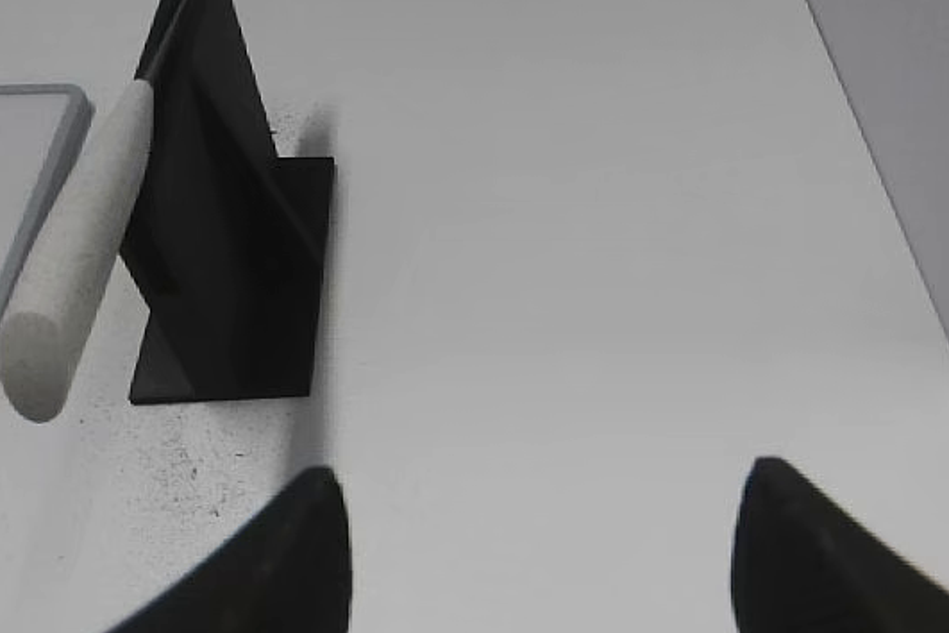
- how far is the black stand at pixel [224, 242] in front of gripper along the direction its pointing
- 10.4 inches
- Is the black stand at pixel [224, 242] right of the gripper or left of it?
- Left
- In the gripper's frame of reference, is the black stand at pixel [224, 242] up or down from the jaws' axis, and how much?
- 1.6 inches down
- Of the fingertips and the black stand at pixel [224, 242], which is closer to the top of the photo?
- The black stand at pixel [224, 242]
